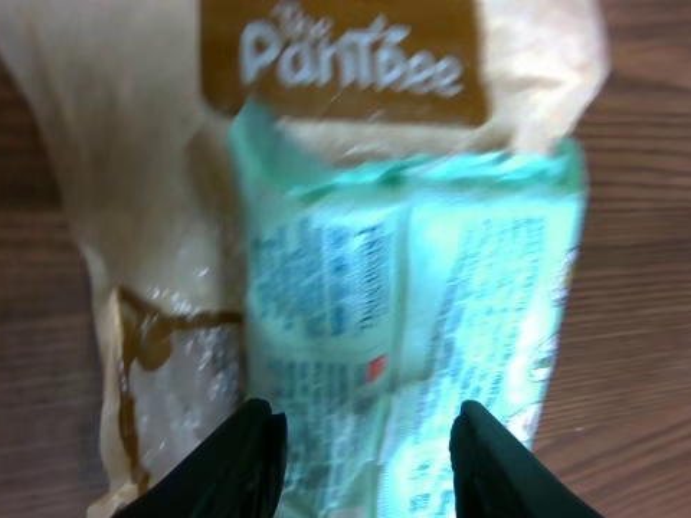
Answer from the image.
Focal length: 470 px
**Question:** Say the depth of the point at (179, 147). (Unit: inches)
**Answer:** Looking through the camera, the point at (179, 147) is about 4.0 inches away.

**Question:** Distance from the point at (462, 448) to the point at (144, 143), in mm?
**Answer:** A string stretched from the point at (144, 143) to the point at (462, 448) would measure 88 millimetres.

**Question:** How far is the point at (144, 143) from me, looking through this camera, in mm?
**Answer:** Relative to the camera, the point at (144, 143) sits at a depth of 100 millimetres.

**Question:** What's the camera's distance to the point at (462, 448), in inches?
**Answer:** The camera is separated from the point at (462, 448) by 3.1 inches.

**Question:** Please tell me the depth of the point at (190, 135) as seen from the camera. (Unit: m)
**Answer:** The point at (190, 135) lies at roughly 0.100 metres from the camera.

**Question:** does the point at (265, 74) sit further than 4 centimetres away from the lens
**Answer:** Yes.

